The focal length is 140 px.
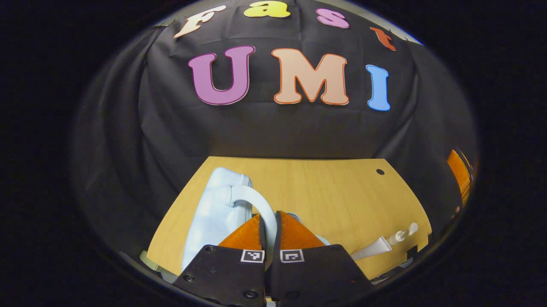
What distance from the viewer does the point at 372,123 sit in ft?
1.820

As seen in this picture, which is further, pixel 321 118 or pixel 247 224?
pixel 321 118

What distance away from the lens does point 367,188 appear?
1.581 feet

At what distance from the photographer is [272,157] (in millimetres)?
710

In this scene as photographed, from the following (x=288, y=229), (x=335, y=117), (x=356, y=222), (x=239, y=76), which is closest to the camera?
(x=288, y=229)

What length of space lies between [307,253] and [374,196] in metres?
0.571

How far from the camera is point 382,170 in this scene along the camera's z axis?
0.576 m

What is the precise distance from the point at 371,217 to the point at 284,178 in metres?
0.406

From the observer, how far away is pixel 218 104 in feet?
1.697

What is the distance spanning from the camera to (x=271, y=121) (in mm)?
579

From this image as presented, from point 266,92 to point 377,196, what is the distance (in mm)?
679

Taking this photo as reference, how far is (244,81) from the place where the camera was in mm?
453

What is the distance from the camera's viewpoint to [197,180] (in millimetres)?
560

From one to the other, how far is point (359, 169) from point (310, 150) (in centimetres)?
28.6

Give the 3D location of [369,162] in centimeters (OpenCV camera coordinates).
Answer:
(56.1, 4.1, 64.5)

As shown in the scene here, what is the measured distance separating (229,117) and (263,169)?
0.311m

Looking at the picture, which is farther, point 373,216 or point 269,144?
point 269,144

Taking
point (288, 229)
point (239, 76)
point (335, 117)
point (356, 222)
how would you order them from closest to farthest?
point (288, 229) < point (356, 222) < point (239, 76) < point (335, 117)

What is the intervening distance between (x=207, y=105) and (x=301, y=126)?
1.443 ft

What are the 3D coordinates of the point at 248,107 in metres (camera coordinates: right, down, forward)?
(-0.099, -0.232, 0.534)

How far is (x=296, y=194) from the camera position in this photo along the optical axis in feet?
1.624

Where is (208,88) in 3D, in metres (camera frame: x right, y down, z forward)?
(-0.271, -0.326, 0.469)

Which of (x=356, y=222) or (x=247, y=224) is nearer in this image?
(x=247, y=224)
